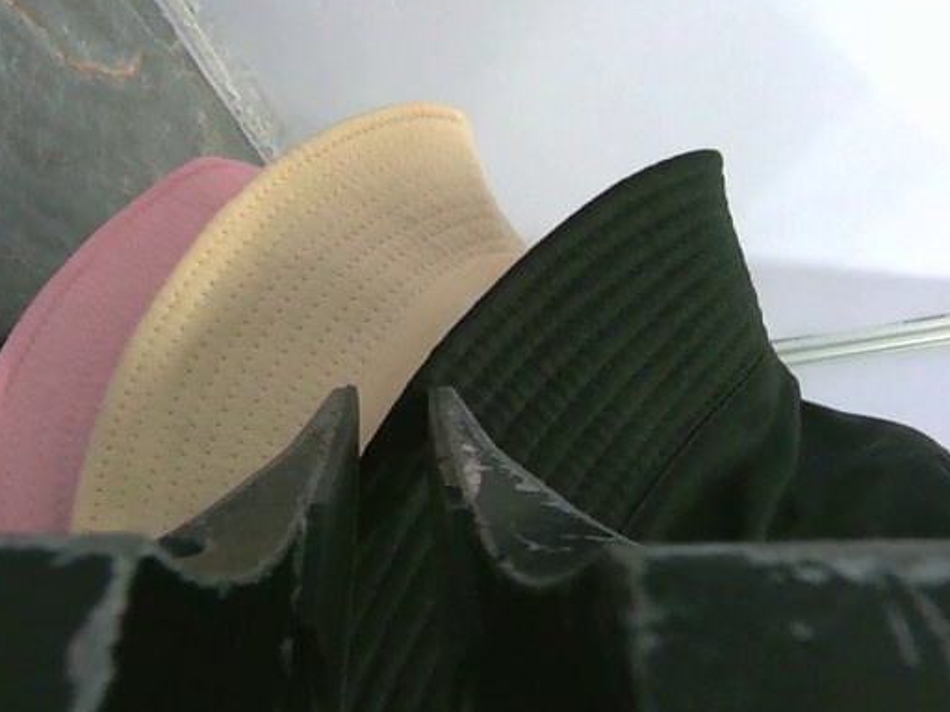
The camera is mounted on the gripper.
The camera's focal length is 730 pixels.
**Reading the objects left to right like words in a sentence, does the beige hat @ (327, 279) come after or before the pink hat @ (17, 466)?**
after

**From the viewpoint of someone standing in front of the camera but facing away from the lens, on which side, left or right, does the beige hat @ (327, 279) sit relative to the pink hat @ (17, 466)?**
right

